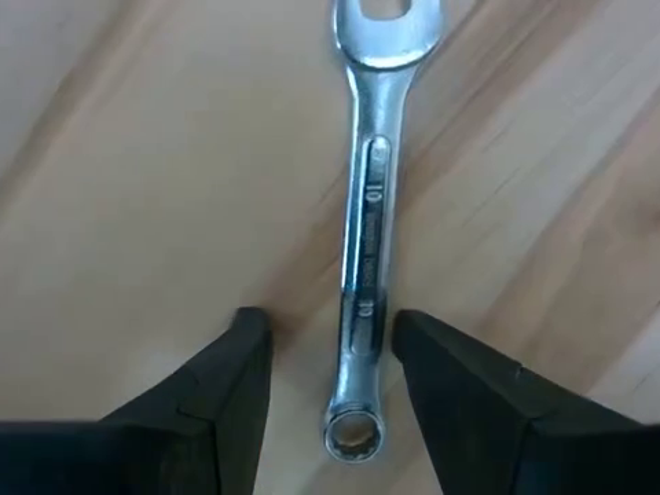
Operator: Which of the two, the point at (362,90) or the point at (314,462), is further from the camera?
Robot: the point at (314,462)
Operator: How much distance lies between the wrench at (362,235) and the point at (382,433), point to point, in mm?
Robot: 49 millimeters
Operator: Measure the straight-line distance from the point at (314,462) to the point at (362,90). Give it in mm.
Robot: 87 millimeters
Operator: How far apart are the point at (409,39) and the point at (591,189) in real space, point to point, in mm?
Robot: 50 millimeters
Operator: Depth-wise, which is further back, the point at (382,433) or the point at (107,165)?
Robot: the point at (382,433)
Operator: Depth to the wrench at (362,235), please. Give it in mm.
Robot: 93 millimeters
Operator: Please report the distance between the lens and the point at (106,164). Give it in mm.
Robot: 85 millimeters
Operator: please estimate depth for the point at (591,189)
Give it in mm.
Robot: 98 millimeters
